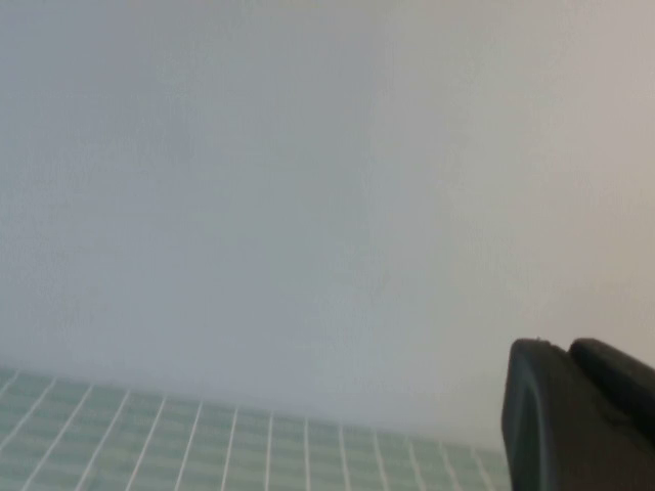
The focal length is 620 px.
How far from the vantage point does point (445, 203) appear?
739 millimetres

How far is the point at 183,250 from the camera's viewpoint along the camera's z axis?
2.422 feet

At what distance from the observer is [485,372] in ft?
2.722

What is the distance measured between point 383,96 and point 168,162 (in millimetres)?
251

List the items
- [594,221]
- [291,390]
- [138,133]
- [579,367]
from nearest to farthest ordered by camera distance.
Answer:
[579,367] → [138,133] → [594,221] → [291,390]

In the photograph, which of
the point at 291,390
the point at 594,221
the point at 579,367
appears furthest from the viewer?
the point at 291,390

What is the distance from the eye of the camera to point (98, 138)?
686 millimetres

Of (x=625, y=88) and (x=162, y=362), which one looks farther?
(x=162, y=362)

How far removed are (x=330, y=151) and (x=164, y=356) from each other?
333mm

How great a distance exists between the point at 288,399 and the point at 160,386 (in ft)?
0.547

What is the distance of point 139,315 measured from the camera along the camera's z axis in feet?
2.509

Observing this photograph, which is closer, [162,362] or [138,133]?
[138,133]

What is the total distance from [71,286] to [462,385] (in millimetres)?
513

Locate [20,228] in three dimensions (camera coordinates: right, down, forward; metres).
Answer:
(-0.346, -0.036, 0.716)

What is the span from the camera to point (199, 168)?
0.704m

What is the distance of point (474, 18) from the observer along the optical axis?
673 mm

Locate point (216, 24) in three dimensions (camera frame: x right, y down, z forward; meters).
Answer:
(-0.113, -0.248, 0.655)

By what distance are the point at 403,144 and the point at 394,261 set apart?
0.143m

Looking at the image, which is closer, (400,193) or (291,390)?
(400,193)

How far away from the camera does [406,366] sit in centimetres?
82.1

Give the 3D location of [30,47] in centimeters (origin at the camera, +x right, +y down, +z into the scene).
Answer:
(-30.5, -22.1, 65.1)

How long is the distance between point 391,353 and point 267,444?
0.638 feet

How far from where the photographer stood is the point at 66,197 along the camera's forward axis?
2.319ft
